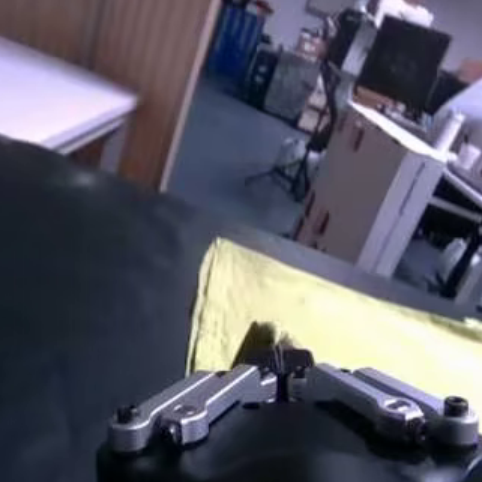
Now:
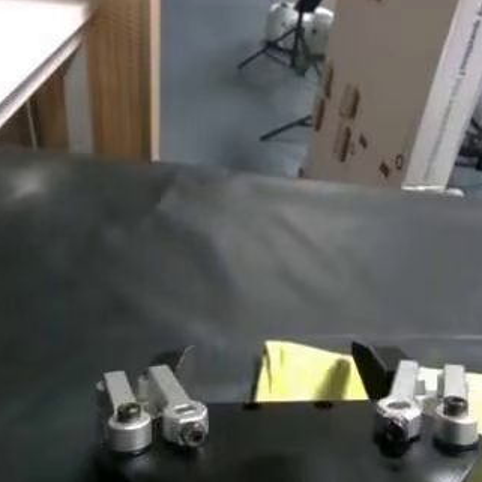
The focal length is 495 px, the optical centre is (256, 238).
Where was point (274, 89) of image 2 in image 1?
[271, 205]
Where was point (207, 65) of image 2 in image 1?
[218, 172]
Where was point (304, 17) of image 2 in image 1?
[310, 154]
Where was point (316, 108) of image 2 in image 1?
[296, 223]
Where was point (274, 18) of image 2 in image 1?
[285, 150]
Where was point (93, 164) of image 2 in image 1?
[121, 181]
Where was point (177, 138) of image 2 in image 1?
hidden
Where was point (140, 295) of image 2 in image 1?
[131, 239]
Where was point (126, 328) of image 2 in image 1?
[121, 248]
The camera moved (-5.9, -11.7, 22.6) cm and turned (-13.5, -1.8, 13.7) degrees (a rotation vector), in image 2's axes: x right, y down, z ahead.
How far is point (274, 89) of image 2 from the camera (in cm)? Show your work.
In image 1: (271, 205)
Lens distortion: small
With the camera's turn undone = (271, 205) rotated by (13.5, 1.8, -13.7) degrees = (265, 80)
Disparity in x = 265 - 274 = -9 px, too small to triangulate
Depth ≈ 284.6 cm
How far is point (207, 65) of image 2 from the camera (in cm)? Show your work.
In image 1: (218, 172)
Lens distortion: small
With the camera's turn undone = (218, 172) rotated by (13.5, 1.8, -13.7) degrees = (202, 59)
Disparity in y = 59 - 65 = -6 px, too small to triangulate
Depth ≈ 303.3 cm
